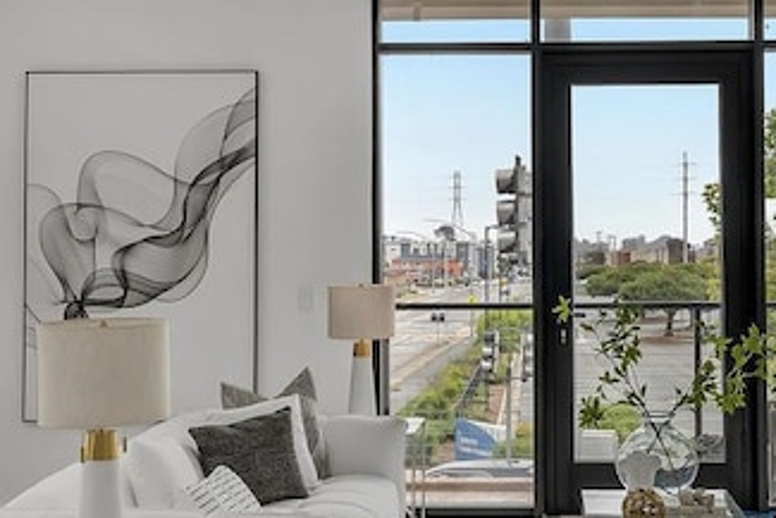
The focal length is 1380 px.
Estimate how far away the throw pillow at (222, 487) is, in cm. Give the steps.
Edge pixels: (182, 502), (259, 502)
True size ≈ 24.9 cm
Size in pixels = 259 - 182 = 77 px
Depth = focal length × true size / size in pixels = 1380 × 24.9 / 77 = 446.3 cm
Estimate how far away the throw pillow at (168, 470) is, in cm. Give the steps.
Edge pixels: (125, 473), (201, 474)
True size ≈ 24.2 cm
Size in pixels = √((201 - 125)² + (474 - 473)²) = 76 px
Depth = focal length × true size / size in pixels = 1380 × 24.2 / 76 = 439.4 cm
